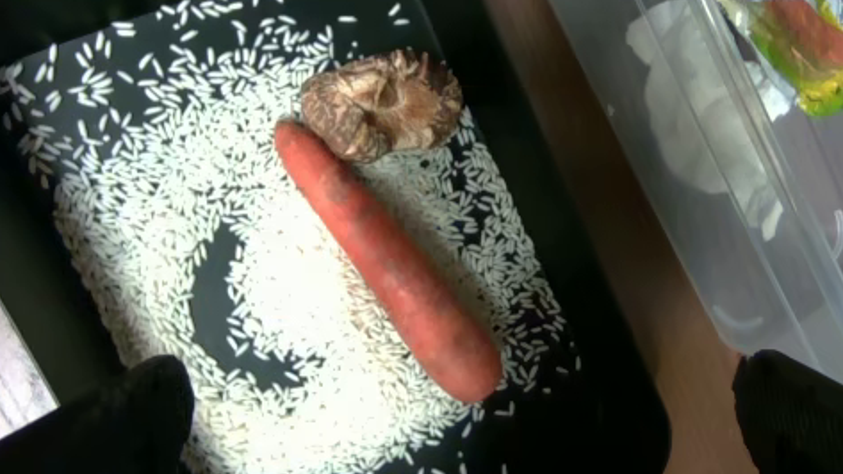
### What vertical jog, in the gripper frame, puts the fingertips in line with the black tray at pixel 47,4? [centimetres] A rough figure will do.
Up 4 centimetres

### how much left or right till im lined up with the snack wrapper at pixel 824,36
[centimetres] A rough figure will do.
Right 14 centimetres

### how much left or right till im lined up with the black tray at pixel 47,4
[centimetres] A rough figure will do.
Left 14 centimetres

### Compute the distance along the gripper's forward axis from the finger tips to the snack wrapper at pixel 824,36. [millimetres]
161 millimetres

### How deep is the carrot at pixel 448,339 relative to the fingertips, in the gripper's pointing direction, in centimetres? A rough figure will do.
10 centimetres

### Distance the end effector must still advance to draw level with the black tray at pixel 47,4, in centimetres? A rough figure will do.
13 centimetres

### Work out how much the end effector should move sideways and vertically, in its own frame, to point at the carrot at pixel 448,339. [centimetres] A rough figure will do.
Left 1 centimetre, down 8 centimetres

